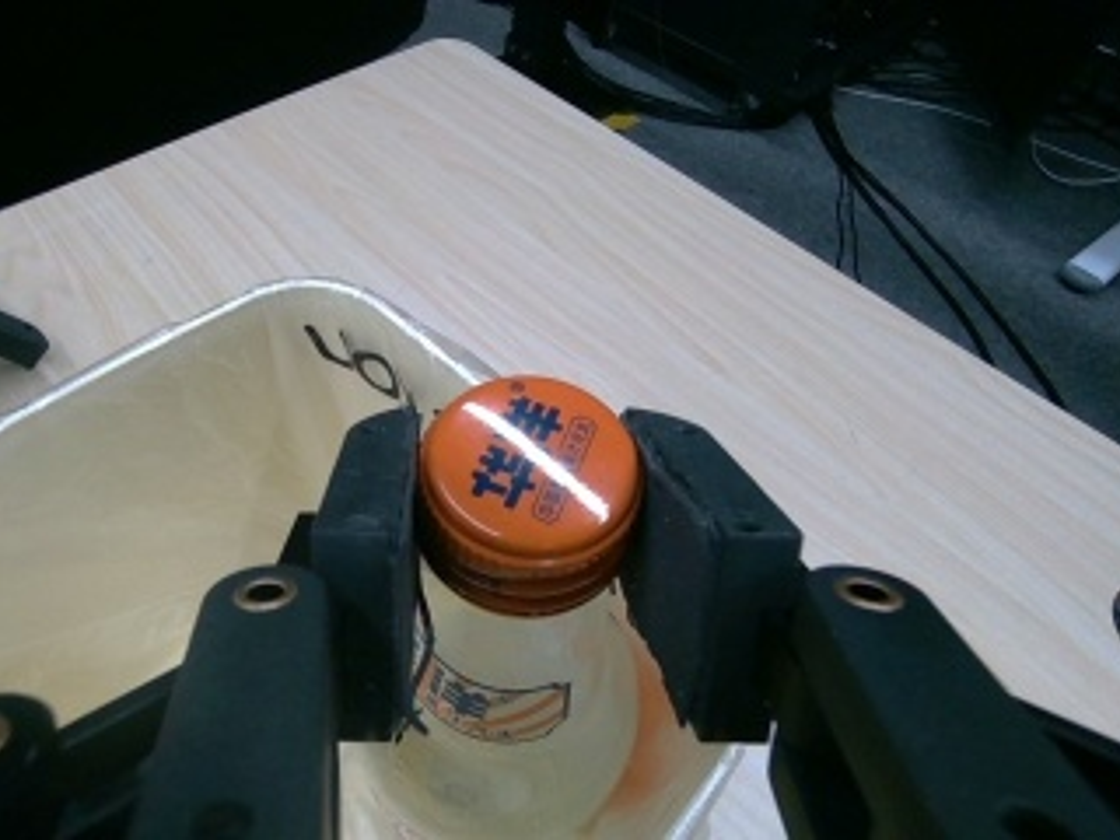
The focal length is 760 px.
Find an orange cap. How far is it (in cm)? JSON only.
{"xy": [530, 460], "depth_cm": 9.0}
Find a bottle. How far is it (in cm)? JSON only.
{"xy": [512, 502], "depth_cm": 8.7}
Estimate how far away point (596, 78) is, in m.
1.55
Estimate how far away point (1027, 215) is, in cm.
143.6
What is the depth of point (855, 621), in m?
0.07
